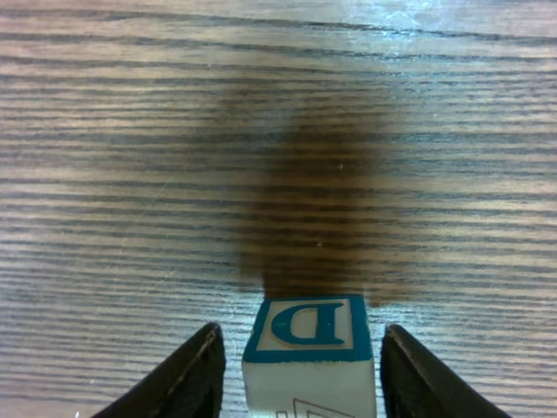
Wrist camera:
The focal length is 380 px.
How far from the camera would you say the block seen at (308, 359) is?
around 8.2 cm
Relative to the gripper, how far over to the left or right is the block seen at (308, 359)?
right by 0.2 cm
